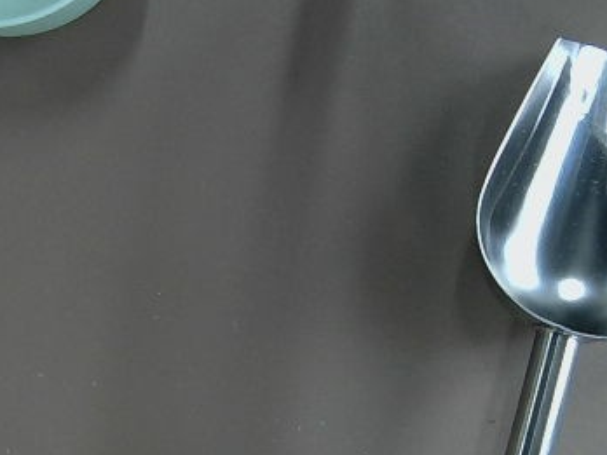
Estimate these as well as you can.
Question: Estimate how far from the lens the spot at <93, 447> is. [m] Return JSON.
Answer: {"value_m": 0.384}

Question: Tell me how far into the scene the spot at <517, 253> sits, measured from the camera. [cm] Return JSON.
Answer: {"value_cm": 36.2}

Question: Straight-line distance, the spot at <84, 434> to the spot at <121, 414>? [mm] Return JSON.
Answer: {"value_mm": 21}

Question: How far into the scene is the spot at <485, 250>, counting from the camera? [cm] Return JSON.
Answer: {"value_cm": 35.2}

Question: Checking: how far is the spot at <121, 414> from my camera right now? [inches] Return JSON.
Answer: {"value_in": 15.2}

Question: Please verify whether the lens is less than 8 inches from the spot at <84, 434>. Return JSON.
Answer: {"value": false}

